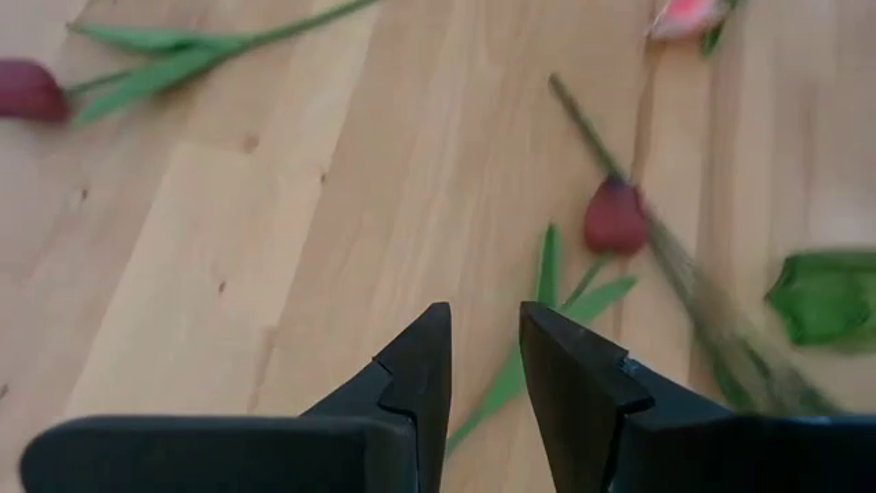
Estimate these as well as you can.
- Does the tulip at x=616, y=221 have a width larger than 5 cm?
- No.
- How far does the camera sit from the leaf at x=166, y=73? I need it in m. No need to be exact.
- 0.28 m.
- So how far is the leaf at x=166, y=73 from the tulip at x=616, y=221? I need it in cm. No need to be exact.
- 29 cm.
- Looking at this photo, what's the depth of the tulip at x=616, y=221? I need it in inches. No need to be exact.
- 10 in.
